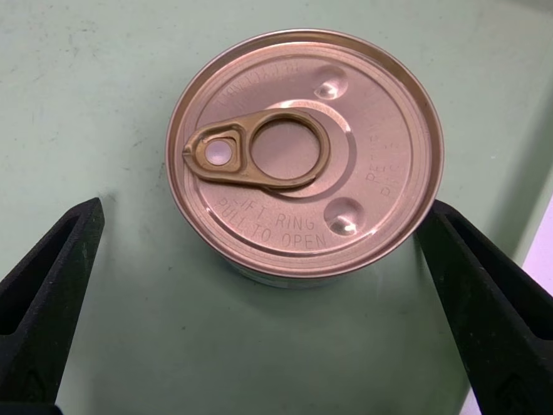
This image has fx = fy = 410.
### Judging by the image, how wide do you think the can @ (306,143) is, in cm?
The can @ (306,143): about 6.6 cm.

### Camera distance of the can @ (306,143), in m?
It's about 0.102 m away.

